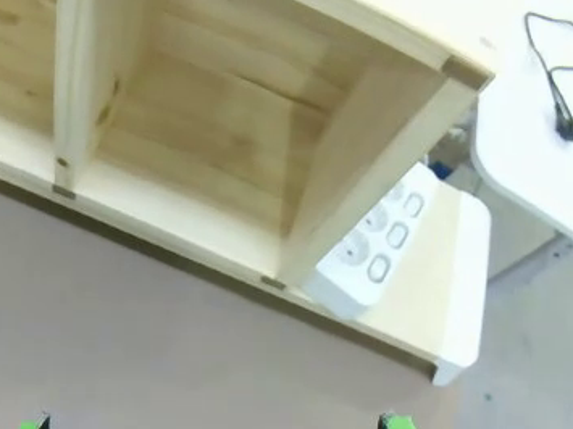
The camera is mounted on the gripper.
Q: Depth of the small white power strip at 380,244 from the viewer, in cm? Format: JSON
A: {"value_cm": 50.9}
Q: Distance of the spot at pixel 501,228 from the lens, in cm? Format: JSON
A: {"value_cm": 189.5}
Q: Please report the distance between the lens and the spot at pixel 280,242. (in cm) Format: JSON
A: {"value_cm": 49.5}
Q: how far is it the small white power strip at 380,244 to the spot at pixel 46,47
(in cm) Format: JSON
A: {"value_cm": 35.9}
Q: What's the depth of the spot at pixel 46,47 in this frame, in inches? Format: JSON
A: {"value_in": 20.1}
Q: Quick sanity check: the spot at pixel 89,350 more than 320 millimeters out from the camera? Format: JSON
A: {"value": true}
